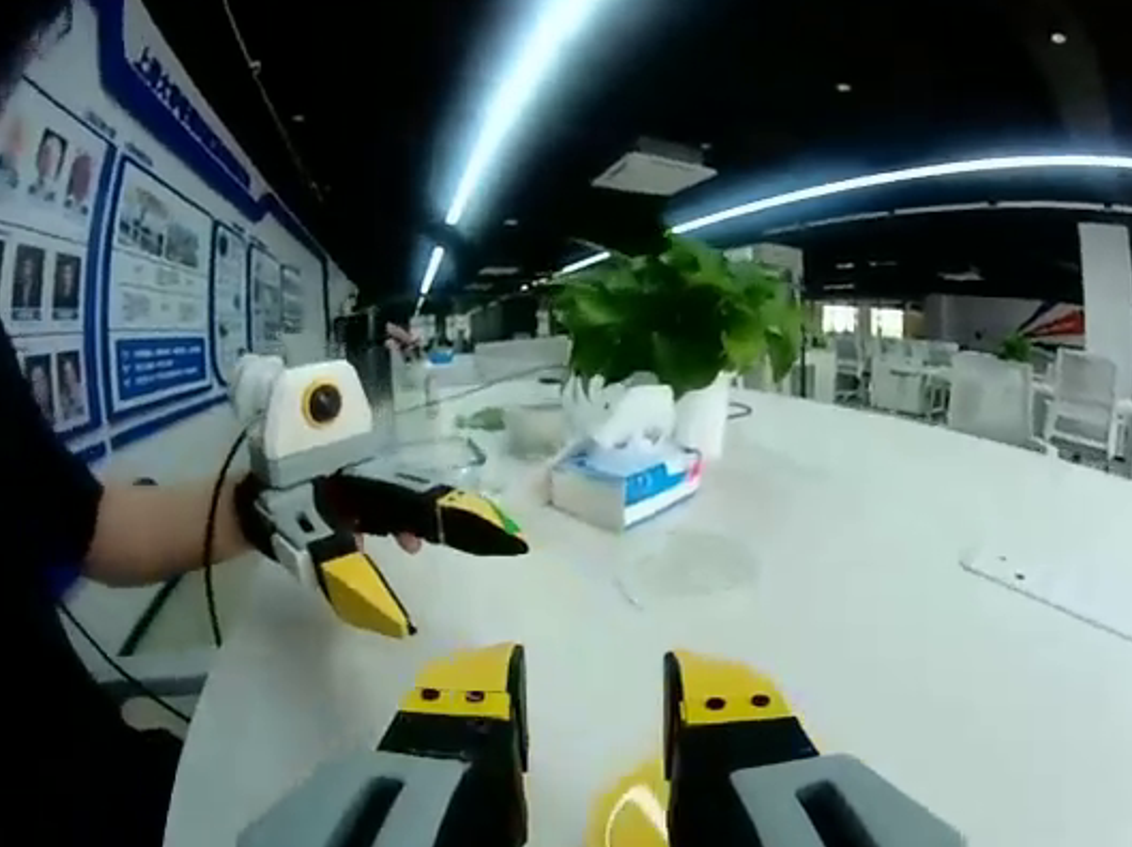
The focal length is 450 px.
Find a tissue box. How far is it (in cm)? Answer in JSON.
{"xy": [613, 490], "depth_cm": 41.7}
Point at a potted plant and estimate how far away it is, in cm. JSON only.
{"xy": [683, 315], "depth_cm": 53.3}
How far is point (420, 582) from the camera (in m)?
0.328
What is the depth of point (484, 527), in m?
0.229
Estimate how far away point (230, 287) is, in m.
2.195
